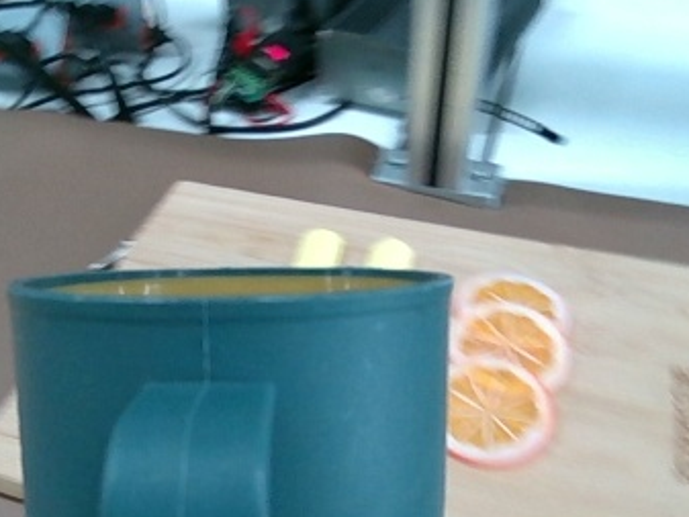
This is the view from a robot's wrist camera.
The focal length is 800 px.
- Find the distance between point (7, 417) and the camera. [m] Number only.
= 0.356
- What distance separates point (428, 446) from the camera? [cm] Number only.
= 11.9
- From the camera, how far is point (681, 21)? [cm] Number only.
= 77.0
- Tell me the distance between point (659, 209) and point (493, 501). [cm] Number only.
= 26.8
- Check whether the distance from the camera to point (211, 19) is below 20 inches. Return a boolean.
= False
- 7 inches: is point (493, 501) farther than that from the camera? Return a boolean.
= True
